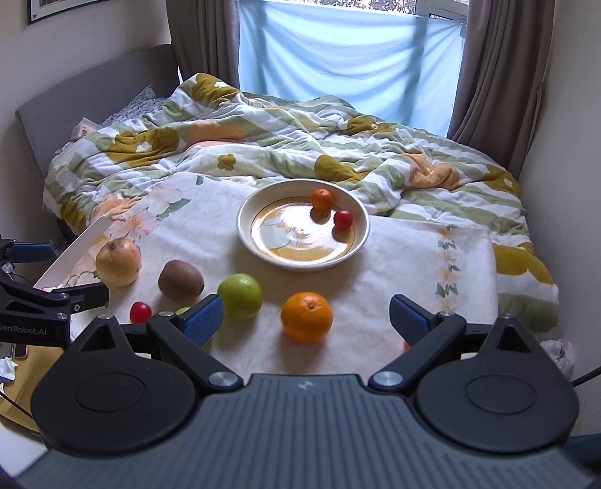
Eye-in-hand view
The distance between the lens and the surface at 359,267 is 38 cm.
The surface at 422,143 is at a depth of 108 cm.
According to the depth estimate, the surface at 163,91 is 139 cm from the camera.
